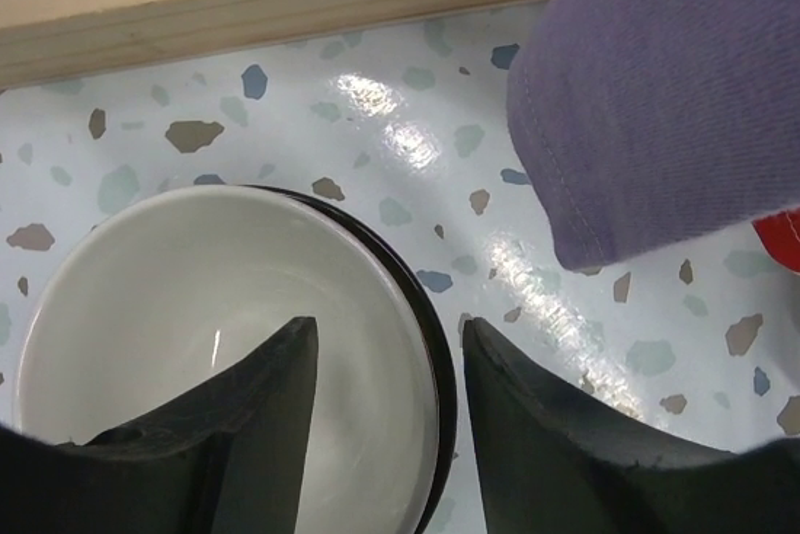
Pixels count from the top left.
If you want to line up with the white bowl at (188, 277), is it a left or a right move?
A. left
B. right
A
What's the camera depth reading for the white bowl at (188, 277)?
A. 36 centimetres
B. 18 centimetres
B
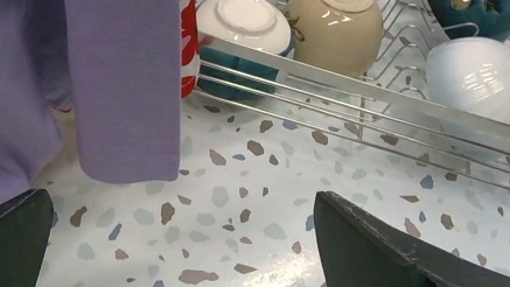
If you want to line up with the beige bowl at (333, 14), is it a left or a right move?
A. left
B. right
B
What's the camera depth reading for the beige bowl at (333, 14)?
A. 77 centimetres
B. 45 centimetres
B
